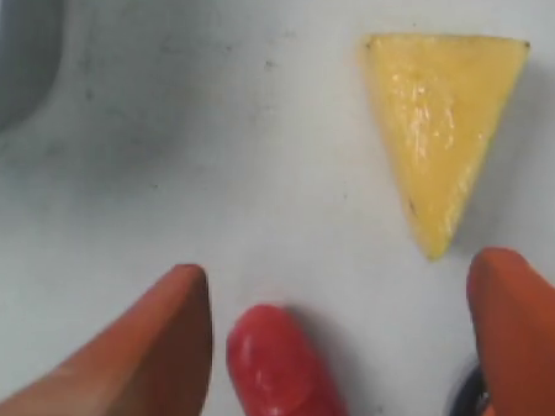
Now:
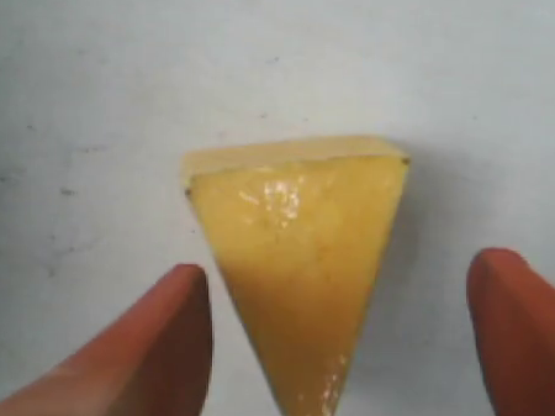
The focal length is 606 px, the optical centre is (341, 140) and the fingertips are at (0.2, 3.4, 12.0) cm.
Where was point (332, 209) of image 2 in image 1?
[469, 74]
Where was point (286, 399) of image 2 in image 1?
[418, 208]
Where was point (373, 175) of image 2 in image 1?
[501, 53]
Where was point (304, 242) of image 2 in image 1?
[445, 95]
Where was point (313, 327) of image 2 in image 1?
[445, 159]
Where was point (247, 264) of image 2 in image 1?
[403, 105]
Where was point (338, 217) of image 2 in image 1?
[472, 81]
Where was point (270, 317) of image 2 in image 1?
[414, 147]
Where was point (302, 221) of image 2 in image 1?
[446, 80]
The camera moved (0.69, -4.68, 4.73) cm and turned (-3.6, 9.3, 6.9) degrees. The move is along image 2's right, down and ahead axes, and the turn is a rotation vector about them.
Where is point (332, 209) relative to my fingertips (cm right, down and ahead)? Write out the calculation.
In image 1: (469, 74)
Lens distortion: small
Corrected for the turn = (469, 74) rotated by (3.6, -9.3, -6.9) degrees = (359, 28)
Disparity in y = 28 - 209 = -181 px
Pixels from centre = 28 - 140 = -112 px
Depth = (focal length * move down - pixels from centre * move ahead) / disparity = (606 * (-4.68) - (-112) * 4.73) / (-181) = (-2836.08 - (-529.76)) / (-181) = -2306.32 / (-181) = 12.7 cm
Right of the camera = (x - centre x) * depth / focal length = (332 - 341) * 12.7 / 606 = -0.2 cm
Down from the camera = (y - centre y) * depth / focal length = (209 - 140) * 12.7 / 606 = 1.4 cm
From the fingertips = (right, down, depth) - fingertips = (-0.2, 1.4, 12.7) - (0.2, 3.4, 12.0) = (-0.4, -2.0, 0.7) cm
Between the fingers? maybe
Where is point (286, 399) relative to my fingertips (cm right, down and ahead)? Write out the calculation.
In image 1: (418, 208)
Lens distortion: small
Corrected for the turn = (418, 208) rotated by (3.6, -9.3, -6.9) degrees = (325, 166)
Disparity in y = 166 - 399 = -233 px
Pixels from centre = 166 - 140 = 26 px
Depth = (focal length * move down - pixels from centre * move ahead) / disparity = (606 * (-4.68) - 26 * 4.73) / (-233) = (-2836.08 - 122.98) / (-233) = -2959.06 / (-233) = 12.7 cm
Right of the camera = (x - centre x) * depth / focal length = (286 - 341) * 12.7 / 606 = -1.2 cm
Down from the camera = (y - centre y) * depth / focal length = (399 - 140) * 12.7 / 606 = 5.4 cm
From the fingertips = (right, down, depth) - fingertips = (-1.2, 5.4, 12.7) - (0.2, 3.4, 12.0) = (-1.4, 2.0, 0.7) cm
Between the fingers? no
